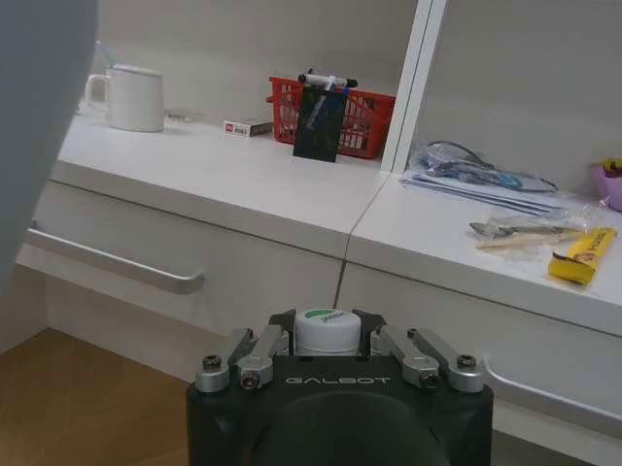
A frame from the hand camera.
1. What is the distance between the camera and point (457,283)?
That's 30 centimetres.
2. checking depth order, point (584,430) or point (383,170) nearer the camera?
That would be point (584,430).
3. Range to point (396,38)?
Point (396,38) sits about 77 centimetres away.
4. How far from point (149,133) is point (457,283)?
I get 53 centimetres.
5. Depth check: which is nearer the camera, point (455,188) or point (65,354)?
Closer: point (455,188)
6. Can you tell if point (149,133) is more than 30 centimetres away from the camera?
Yes.
